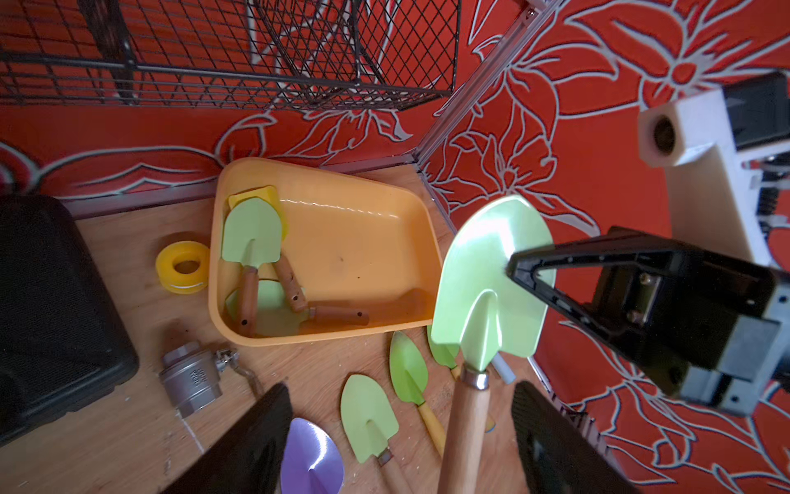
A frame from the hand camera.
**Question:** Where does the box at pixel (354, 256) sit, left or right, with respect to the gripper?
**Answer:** Left for the box at pixel (354, 256).

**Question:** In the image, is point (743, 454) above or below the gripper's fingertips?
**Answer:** Point (743, 454) appears below the gripper's fingertips in the image.

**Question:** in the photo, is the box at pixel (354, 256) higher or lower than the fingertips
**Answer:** In the photo, the box at pixel (354, 256) appears higher than the fingertips.

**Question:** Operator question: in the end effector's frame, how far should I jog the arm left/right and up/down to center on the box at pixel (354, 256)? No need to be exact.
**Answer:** You'd move 0.08 meters to the left and 0.16 meters down.

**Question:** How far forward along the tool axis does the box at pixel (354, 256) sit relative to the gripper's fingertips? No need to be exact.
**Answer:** 0.37 meters in the pointing direction.

